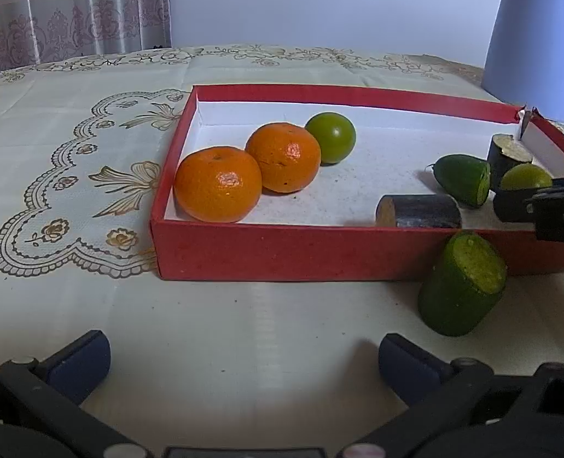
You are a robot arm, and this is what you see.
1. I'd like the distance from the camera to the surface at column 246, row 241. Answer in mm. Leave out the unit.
167
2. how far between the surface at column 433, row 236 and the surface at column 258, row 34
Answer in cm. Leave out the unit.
113.9
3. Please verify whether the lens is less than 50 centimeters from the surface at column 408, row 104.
yes
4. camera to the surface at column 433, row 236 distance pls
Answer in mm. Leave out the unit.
168
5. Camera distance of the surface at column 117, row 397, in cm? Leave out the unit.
13.0
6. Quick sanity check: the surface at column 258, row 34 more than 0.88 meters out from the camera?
yes
